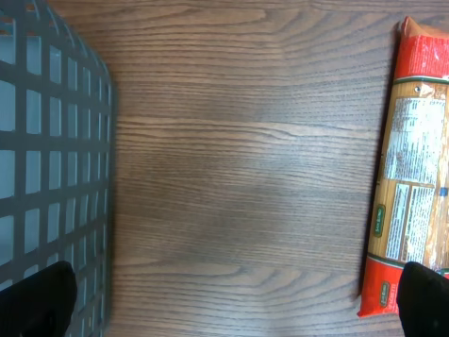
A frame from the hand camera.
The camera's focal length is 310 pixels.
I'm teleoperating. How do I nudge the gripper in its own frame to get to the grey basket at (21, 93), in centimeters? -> Left by 13.1 cm, up by 3.2 cm, forward by 12.0 cm
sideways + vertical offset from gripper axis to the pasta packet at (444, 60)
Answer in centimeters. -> Right by 20.3 cm, up by 3.9 cm
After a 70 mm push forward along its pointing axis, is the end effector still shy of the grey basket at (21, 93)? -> Yes
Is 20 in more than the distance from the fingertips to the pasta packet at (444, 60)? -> Yes
